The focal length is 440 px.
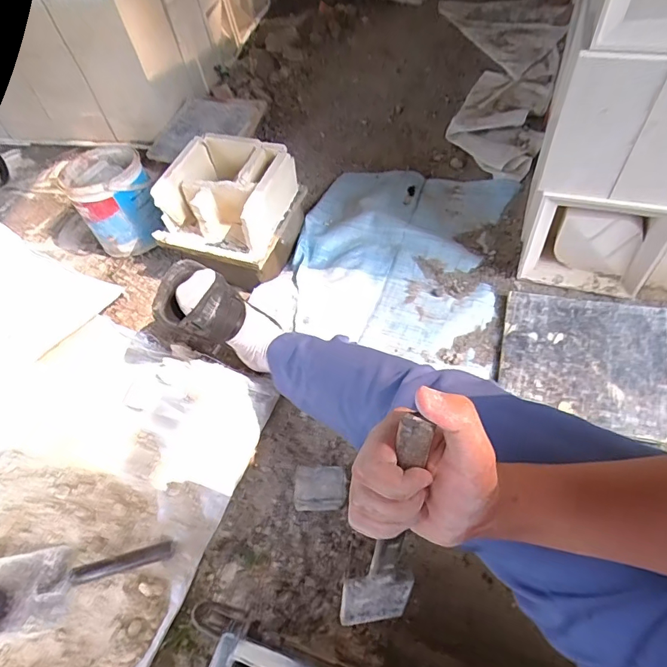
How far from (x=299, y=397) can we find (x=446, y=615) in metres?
0.359

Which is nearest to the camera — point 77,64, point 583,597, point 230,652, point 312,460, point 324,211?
point 583,597

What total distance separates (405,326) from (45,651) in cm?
73.8

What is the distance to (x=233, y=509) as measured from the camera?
0.701 metres

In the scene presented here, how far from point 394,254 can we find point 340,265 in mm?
120

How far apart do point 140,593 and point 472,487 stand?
0.574 meters

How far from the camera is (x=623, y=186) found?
699 millimetres

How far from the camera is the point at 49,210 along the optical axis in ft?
4.082

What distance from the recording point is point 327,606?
0.610 metres

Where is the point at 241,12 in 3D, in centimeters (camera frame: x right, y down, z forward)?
(-31.2, -109.2, 150.7)

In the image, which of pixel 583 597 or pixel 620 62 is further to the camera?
pixel 620 62

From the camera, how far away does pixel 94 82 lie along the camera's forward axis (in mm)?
1201

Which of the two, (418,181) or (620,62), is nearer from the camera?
(620,62)

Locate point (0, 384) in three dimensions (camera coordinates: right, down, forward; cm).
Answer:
(-64.7, 9.8, 86.0)

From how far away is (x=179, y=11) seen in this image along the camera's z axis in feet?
4.057

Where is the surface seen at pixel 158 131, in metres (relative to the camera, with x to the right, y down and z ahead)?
(-0.507, -0.585, 1.282)

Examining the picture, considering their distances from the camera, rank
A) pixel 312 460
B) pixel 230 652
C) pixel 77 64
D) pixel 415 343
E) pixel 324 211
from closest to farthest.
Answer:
1. pixel 230 652
2. pixel 312 460
3. pixel 415 343
4. pixel 324 211
5. pixel 77 64

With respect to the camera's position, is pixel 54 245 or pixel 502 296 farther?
pixel 54 245

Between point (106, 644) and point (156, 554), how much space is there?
118 millimetres

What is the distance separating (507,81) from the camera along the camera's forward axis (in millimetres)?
1301

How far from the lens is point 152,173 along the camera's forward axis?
4.244ft

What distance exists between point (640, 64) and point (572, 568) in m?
0.587

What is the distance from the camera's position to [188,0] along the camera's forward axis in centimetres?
127.5
